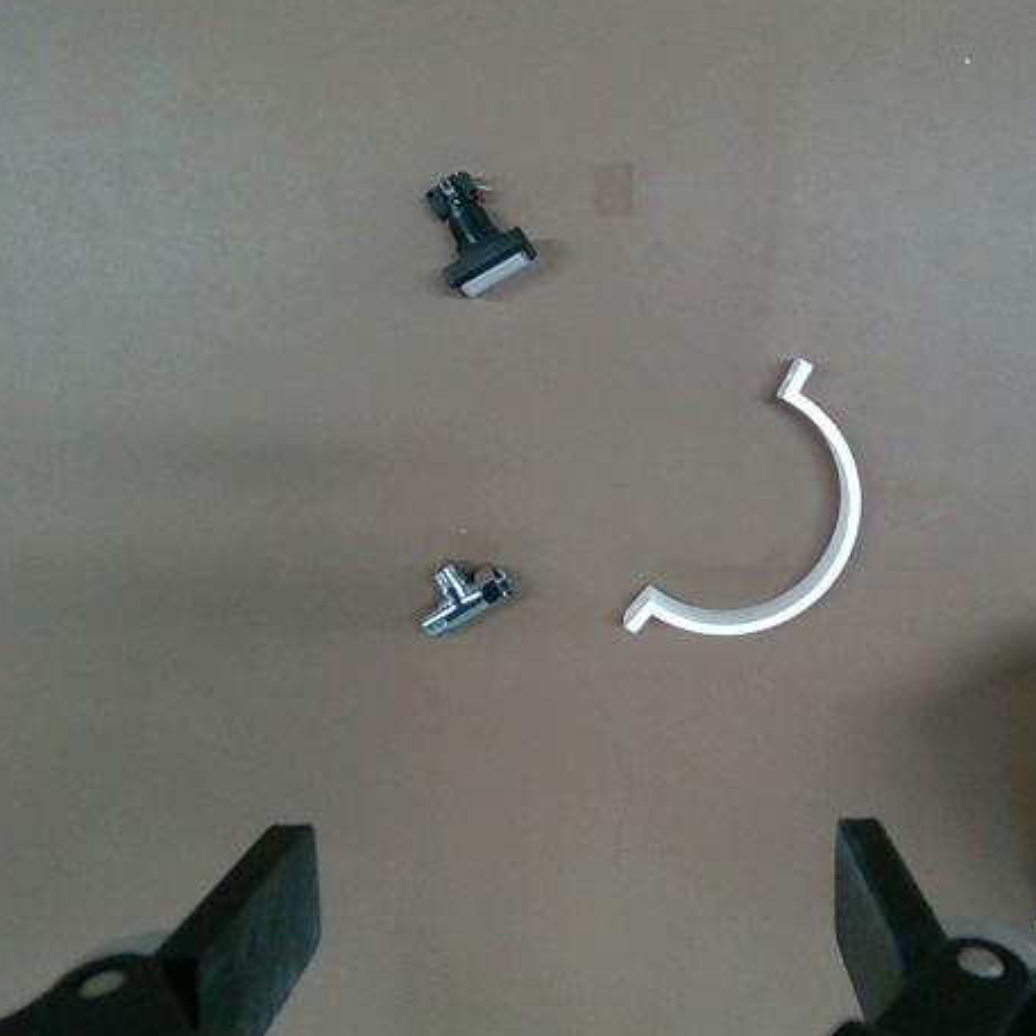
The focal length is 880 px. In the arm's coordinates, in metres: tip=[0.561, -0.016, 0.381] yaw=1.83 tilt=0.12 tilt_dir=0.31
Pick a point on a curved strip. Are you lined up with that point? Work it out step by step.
Curved strip: pixel (654, 606)
Where the gripper would land: (615, 479)
Offset right in the image ≈ 0.022 m
Offset up in the image ≈ -0.077 m
Image right, in the arm's axes = (cos(yaw), sin(yaw)) = (cos(1.83), sin(1.83)) = (-0.256, 0.967)
Image up, in the arm's axes = (-sin(yaw), cos(yaw)) = (-0.967, -0.256)
Move = offset right × image right + offset up × image up = 0.022 × (-0.256, 0.967) + (-0.077) × (-0.967, -0.256) = (0.069, 0.041) m
New position = tip + move = (0.561, -0.016) + (0.069, 0.041) = (0.630, 0.025) m
Length of the move = √(0.069² + 0.041²) = 0.080 m
Lined up (within 0.02 m)? 0.080 ≥ 0.02, so no
